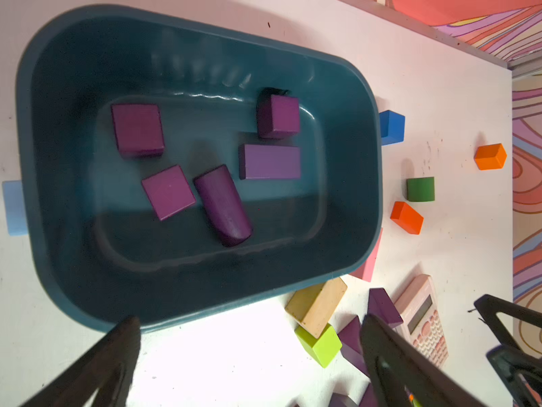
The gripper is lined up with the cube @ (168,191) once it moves 57mm left and 21mm up.
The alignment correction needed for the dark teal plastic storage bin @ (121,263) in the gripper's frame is 96mm left and 29mm down.
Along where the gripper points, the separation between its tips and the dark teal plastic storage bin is 70mm.
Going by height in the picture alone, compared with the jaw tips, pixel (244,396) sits lower.
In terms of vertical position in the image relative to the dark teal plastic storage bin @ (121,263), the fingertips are further down.
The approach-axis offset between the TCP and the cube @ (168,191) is 83mm.
